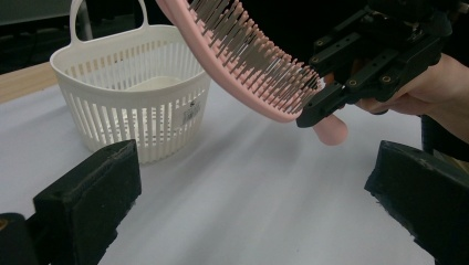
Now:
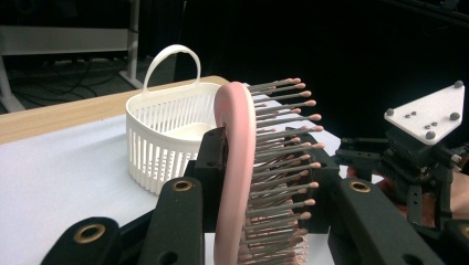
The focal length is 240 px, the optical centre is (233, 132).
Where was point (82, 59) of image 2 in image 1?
[25, 31]
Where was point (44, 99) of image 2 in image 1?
out of view
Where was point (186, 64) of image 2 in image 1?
hidden
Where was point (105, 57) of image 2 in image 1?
[54, 27]
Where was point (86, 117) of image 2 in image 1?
[25, 90]
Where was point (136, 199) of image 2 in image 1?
hidden
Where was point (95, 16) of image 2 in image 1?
out of view
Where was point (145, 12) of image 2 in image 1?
out of view
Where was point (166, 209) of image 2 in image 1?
on the gripper
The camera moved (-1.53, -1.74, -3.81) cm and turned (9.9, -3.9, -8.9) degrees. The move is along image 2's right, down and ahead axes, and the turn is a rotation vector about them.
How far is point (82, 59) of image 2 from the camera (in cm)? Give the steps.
In image 1: (25, 31)
Lens distortion: small
Without the rotation = (25, 31) rotated by (-9.9, 3.9, 8.9) degrees = (76, 55)
Shift in x = 76 - 82 = -6 px, too small to triangulate
Depth by eye ≈ 181.9 cm
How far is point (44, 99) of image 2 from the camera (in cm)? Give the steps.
In image 1: out of view, so can't triangulate
Depth by eye ≈ 135.8 cm
